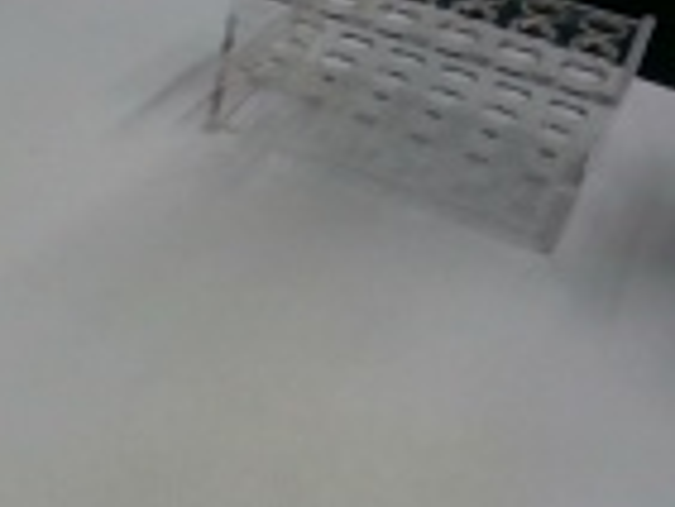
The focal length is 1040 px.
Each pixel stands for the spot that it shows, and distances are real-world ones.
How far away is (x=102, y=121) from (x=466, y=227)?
0.160m

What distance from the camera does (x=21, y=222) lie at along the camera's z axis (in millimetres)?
383

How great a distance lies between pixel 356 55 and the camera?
1.419ft

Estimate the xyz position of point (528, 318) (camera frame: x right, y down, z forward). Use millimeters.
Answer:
(68, 25, 415)

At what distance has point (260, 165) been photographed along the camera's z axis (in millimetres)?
454

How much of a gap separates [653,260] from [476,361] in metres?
0.117

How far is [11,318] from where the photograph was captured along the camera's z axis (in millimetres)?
339

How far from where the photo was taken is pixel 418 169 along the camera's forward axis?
0.452m

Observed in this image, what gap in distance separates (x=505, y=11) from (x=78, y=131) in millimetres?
181

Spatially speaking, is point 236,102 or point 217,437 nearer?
point 217,437

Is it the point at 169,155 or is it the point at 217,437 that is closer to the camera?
the point at 217,437

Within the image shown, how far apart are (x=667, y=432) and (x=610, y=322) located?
5.6 cm

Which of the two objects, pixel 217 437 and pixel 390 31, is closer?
pixel 217 437

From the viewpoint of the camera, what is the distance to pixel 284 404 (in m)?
0.341

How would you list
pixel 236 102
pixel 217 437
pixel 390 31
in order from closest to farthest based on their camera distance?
pixel 217 437 < pixel 390 31 < pixel 236 102

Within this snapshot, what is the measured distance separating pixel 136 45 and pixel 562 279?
230mm

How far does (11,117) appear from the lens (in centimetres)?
43.8

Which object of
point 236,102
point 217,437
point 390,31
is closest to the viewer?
point 217,437

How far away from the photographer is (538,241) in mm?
455

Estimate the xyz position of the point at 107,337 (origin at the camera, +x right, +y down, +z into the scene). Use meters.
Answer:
(-0.077, 0.028, 0.344)

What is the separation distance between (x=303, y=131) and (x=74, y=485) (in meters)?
0.215

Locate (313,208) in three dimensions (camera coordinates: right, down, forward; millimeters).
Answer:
(-12, -18, 439)

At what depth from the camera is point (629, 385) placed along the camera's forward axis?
39.5cm
